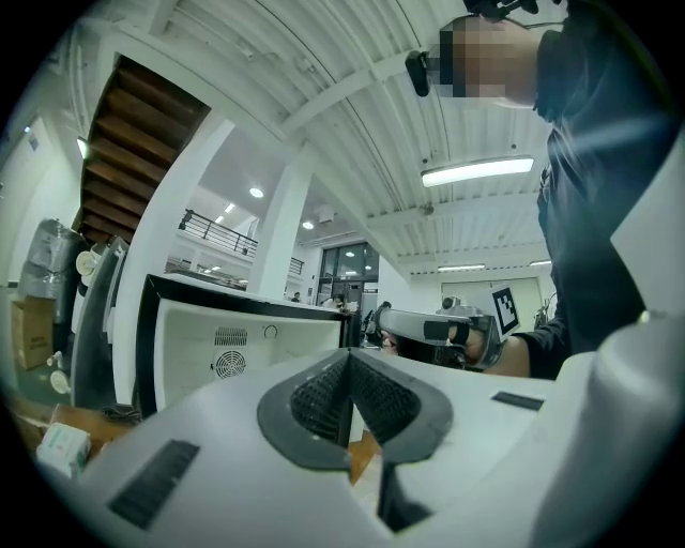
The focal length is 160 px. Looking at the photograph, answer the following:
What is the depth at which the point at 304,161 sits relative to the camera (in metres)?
1.470

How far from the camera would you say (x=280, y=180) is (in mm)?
1464

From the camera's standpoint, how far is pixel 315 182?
179.0 centimetres

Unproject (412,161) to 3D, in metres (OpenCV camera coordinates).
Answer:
(0.754, -1.237, 1.524)

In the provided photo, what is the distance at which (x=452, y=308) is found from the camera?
19.4 cm

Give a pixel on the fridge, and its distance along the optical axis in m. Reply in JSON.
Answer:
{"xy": [213, 353], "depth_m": 0.311}

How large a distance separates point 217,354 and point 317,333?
0.274 m

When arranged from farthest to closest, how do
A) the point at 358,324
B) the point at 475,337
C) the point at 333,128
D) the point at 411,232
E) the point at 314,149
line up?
the point at 411,232, the point at 314,149, the point at 333,128, the point at 358,324, the point at 475,337

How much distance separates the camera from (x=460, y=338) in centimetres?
14.9

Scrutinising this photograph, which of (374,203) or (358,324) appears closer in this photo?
(358,324)

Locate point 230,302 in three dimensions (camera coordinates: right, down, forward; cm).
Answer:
(-16.0, 4.3, 19.6)

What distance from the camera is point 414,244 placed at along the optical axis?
3.502 meters

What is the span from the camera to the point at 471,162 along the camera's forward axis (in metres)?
1.126

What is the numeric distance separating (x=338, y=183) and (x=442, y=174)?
126.6cm

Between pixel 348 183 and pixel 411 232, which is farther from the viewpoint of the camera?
pixel 411 232

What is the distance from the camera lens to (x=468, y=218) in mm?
2341

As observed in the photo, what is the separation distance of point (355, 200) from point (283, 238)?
61.44 inches

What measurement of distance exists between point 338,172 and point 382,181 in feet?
1.948
